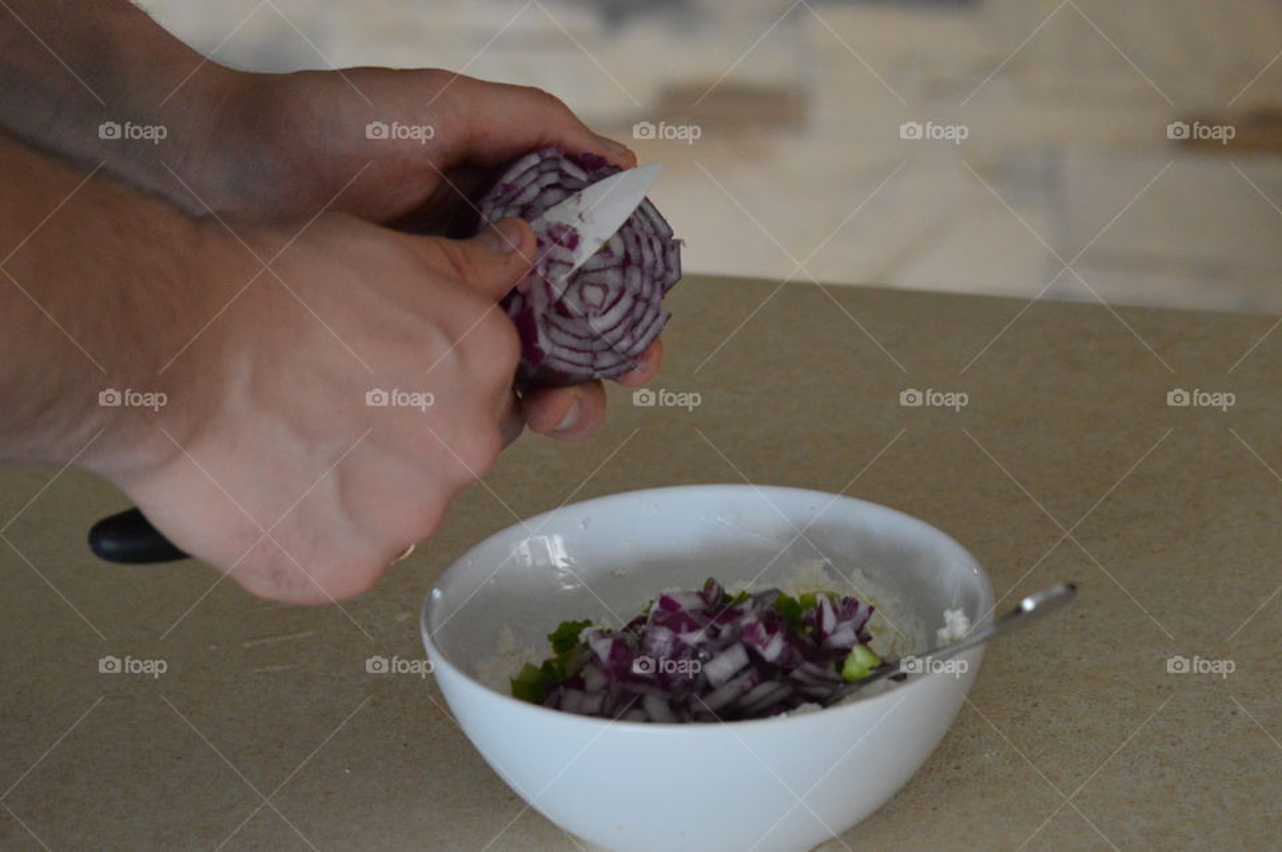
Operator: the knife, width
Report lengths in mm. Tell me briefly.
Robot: Something like 19 mm.
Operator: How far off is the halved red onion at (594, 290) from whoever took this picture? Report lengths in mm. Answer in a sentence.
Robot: It's about 708 mm away.
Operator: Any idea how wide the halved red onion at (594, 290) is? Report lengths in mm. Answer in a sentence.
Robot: It's about 73 mm across.
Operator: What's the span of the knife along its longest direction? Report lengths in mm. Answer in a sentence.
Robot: That's around 203 mm.
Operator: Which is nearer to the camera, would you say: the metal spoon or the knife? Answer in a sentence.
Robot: The nearer one is the metal spoon.
